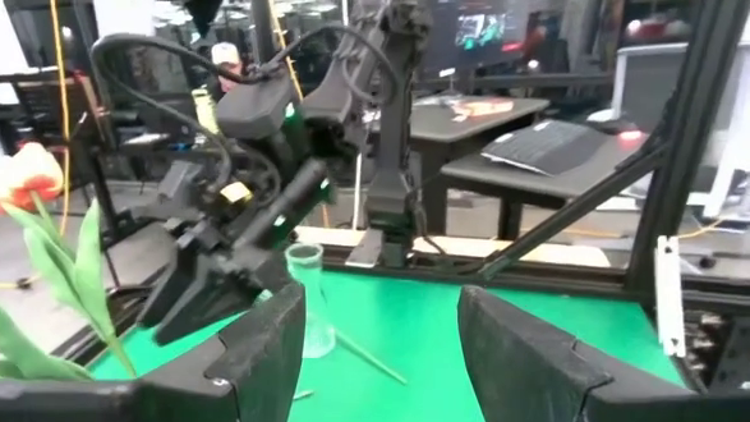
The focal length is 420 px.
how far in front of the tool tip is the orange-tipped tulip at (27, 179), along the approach 7.2 inches.
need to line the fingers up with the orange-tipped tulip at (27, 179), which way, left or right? Left.
